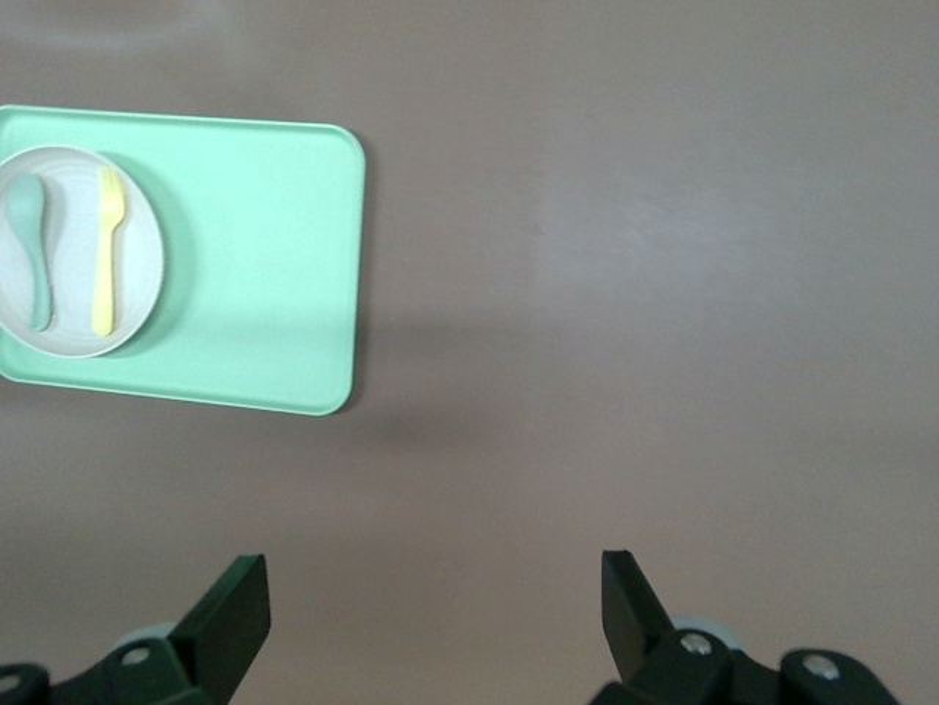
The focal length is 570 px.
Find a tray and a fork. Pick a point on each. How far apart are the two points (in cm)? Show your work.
Tray: at (256, 201), depth ≈ 52.5 cm
Fork: at (112, 191), depth ≈ 52.8 cm
Offset across the image ≈ 13.8 cm
Depth offset = 52.8 - 52.5 = 0.3 cm
Total distance = √(offset across the image² + depth offset²) = √(13.8² + 0.3²) = 13.8 cm
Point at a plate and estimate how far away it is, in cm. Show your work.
Position in the image: (66, 169)
Edge pixels: (82, 149), (82, 356)
Apparent span = 356 - 149 = 207 px
Physical span ≈ 19.4 cm
Depth = focal length × physical span / apparent span = 570 × 19.4 / 207 = 53.4 cm
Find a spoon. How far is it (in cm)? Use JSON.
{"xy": [24, 194], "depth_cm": 52.5}
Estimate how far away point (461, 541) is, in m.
0.55
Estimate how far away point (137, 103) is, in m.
0.53
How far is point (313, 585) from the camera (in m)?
0.57
